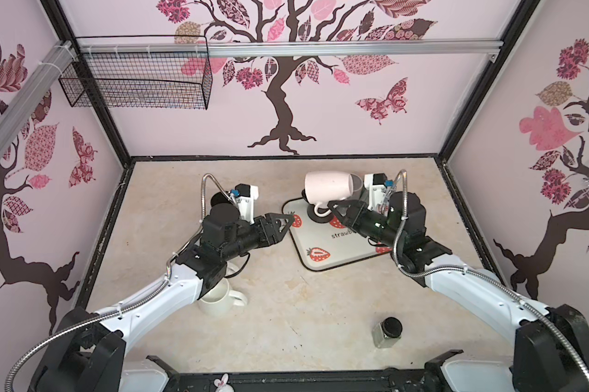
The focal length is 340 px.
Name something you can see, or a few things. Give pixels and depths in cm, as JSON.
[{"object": "horizontal aluminium rail back", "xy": [483, 48], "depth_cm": 94.4}, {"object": "black wire basket", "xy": [184, 82], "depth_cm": 83.0}]
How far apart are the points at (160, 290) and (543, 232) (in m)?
0.91
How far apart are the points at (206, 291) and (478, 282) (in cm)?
45.8
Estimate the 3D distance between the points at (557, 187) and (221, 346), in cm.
89.4
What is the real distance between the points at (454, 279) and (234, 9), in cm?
80.3
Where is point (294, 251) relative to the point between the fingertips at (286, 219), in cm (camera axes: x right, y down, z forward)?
3.2, 11.1, 18.2
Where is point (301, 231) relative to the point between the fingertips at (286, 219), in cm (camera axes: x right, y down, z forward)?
5.7, 6.0, 24.8
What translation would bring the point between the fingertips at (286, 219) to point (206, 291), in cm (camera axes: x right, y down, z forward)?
-15.5, 11.6, -17.8
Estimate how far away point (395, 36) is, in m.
0.95
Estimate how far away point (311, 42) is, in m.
0.95
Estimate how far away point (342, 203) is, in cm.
78.3
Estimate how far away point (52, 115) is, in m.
0.85
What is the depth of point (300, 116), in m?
1.17
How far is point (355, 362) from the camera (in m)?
0.80
